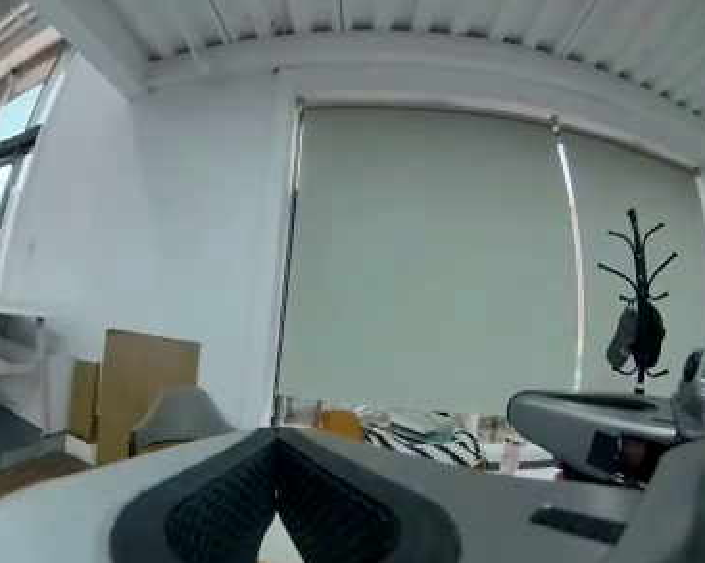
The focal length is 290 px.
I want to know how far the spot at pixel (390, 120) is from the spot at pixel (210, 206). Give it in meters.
1.25 m
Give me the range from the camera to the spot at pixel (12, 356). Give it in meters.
1.02 m
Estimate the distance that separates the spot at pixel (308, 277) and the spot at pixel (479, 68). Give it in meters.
1.67 m
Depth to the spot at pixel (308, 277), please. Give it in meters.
1.60 m
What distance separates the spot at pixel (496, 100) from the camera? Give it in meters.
1.68 m
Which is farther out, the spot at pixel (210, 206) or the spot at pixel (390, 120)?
The spot at pixel (390, 120)
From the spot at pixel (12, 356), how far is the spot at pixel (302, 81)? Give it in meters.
2.66 m
